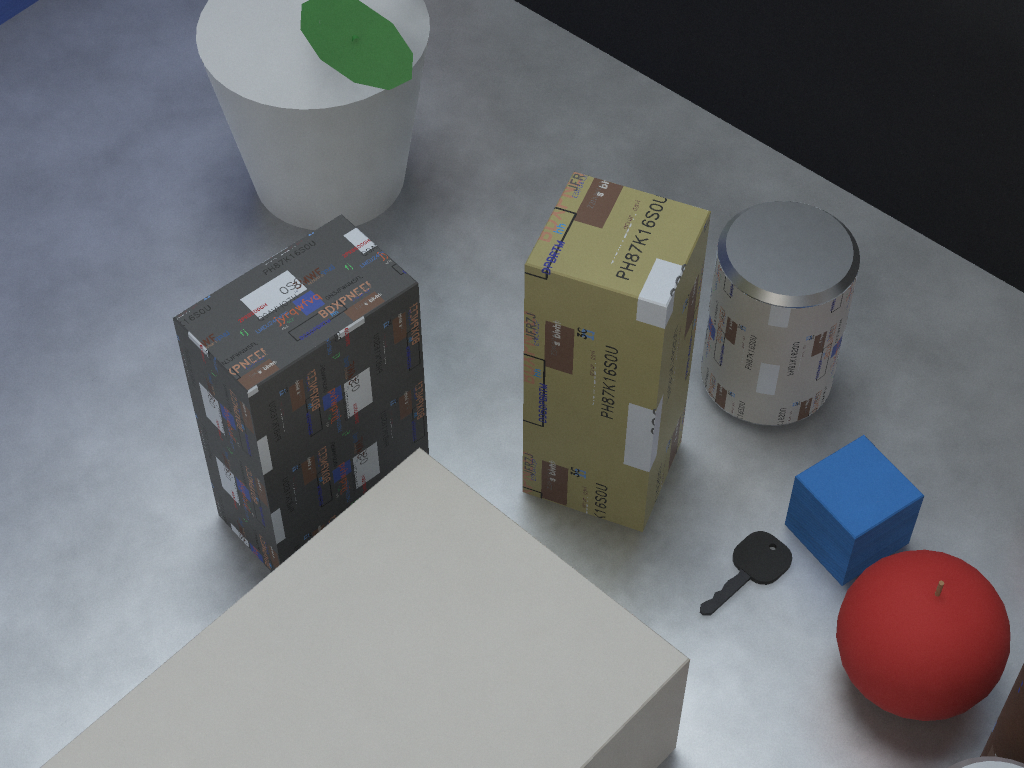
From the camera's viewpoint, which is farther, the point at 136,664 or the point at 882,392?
the point at 882,392

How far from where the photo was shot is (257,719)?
2.581ft

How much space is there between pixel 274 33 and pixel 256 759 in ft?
1.43

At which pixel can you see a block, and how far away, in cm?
(853,509), 90.7 cm

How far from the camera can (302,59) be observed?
1003 mm

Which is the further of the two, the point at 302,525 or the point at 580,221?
the point at 302,525

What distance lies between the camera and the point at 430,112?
3.766 ft

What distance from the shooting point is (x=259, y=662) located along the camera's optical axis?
0.80m

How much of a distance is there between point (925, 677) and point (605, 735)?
16.2 cm

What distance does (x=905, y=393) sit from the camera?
39.77 inches

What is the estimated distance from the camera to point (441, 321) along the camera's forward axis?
3.418ft

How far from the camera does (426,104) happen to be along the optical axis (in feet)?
3.78

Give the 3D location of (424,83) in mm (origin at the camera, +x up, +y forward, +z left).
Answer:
(195, 1164, 57)

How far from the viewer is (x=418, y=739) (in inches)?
30.74

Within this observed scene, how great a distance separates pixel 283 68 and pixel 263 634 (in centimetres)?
34.4

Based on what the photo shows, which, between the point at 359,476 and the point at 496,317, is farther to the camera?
the point at 496,317

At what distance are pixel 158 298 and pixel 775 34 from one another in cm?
50.9

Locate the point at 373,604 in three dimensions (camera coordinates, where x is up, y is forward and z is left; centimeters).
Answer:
(-10.1, 82.2, 6.4)
